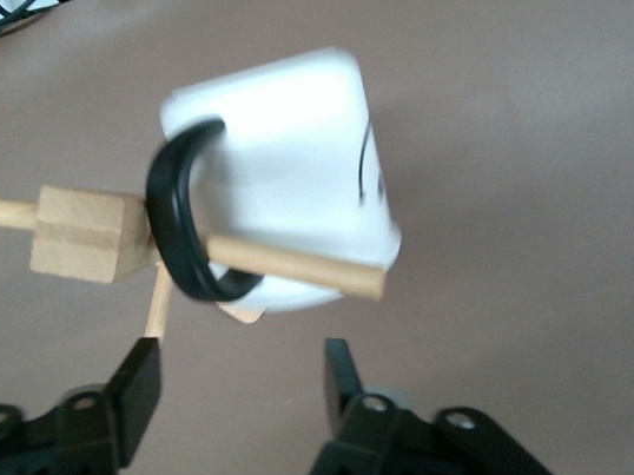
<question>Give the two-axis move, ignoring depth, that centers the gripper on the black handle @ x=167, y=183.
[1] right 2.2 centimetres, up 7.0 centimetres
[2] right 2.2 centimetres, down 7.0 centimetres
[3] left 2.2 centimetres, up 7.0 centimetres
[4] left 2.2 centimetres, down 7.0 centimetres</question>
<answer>3</answer>
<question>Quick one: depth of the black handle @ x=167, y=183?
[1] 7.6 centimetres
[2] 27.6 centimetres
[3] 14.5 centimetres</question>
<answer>3</answer>
